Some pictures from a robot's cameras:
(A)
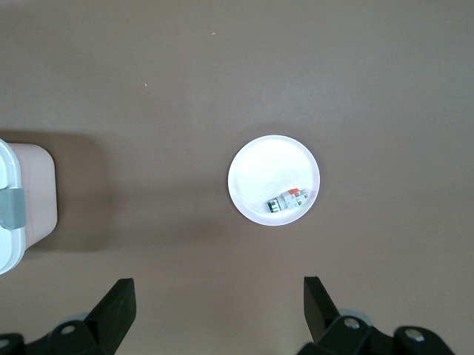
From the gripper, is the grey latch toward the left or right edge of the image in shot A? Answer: left
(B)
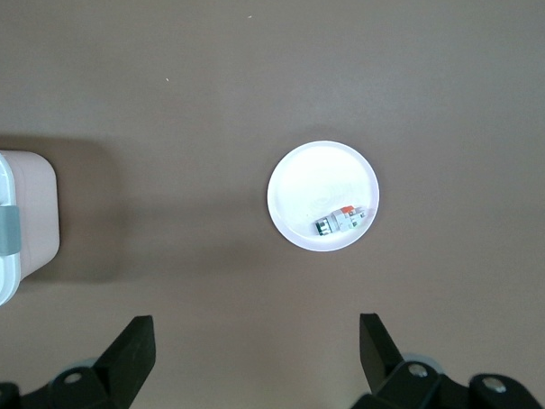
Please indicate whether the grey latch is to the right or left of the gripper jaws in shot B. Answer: left
